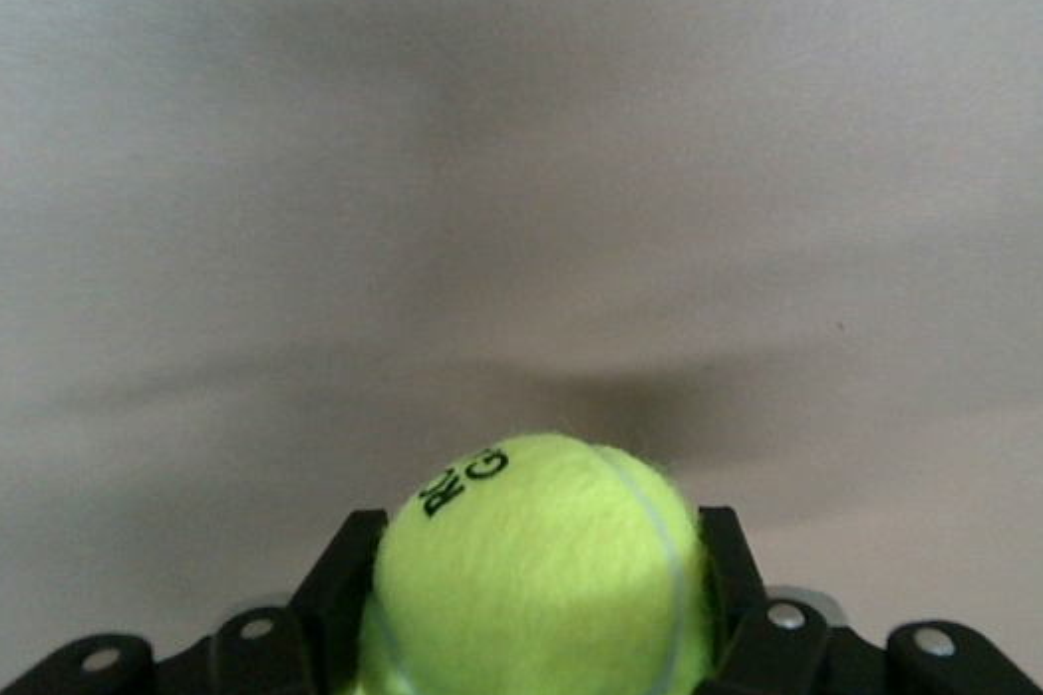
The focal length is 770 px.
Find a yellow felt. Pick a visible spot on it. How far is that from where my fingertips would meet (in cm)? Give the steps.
Where the fingertips would meet: pixel (542, 541), depth: about 16.4 cm
Yellow felt: pixel (537, 588), depth: about 12.2 cm
Forward = object depth - fingertip depth = 12.2 - 16.4 = -4.2 cm
Right of the fingertips: about 0.2 cm
Down from the fingertips: about -0.8 cm
Straight-line distance = sqrt(forward^2 + right^2 + down^2) = sqrt((-4.2)^2 + 0.2^2 + (-0.8)^2) = 4.3 cm
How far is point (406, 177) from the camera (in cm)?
16.7
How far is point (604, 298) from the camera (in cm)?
17.9
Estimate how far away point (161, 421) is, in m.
0.194
